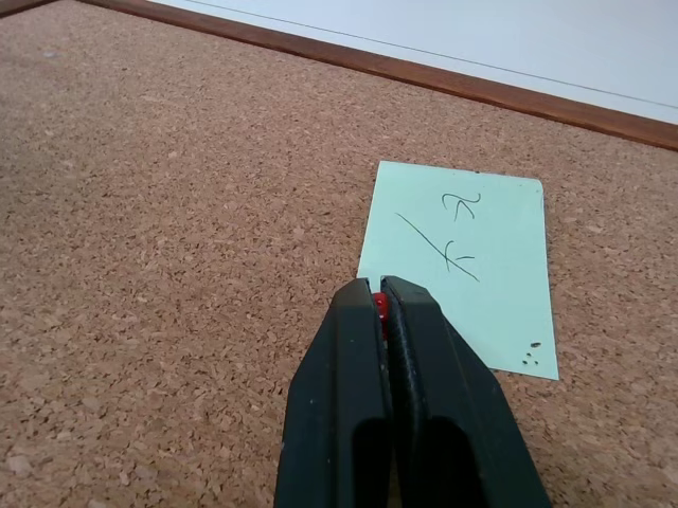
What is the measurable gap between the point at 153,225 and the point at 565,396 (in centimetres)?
11.8

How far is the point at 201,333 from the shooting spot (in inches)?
3.94

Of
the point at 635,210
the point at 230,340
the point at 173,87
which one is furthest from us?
the point at 173,87

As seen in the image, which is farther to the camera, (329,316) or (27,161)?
(27,161)

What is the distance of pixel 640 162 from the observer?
0.499ft

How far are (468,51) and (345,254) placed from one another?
188 millimetres

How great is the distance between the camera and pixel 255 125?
164 mm

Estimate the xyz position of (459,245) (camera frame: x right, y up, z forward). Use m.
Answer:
(0.037, 0.003, 0.121)

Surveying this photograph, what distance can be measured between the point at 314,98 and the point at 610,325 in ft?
0.45

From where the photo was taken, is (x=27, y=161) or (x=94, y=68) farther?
(x=94, y=68)

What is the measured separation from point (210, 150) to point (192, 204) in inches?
1.18

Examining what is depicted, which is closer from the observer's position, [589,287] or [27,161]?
[589,287]

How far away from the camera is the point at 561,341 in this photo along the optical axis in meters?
0.10

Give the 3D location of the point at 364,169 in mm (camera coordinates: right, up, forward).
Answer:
(12, 30, 146)

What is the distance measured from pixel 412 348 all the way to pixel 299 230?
2.48 inches

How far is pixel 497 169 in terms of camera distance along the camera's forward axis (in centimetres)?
14.7

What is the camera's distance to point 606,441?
85mm

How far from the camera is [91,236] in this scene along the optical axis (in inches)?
4.79

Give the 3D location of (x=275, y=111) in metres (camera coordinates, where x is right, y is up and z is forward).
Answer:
(-0.023, 0.059, 0.171)

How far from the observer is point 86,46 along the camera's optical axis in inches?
8.39

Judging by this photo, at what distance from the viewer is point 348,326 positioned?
0.254 ft

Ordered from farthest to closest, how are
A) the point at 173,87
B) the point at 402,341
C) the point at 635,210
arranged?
the point at 173,87 > the point at 635,210 > the point at 402,341

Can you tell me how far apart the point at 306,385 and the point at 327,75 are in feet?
0.54
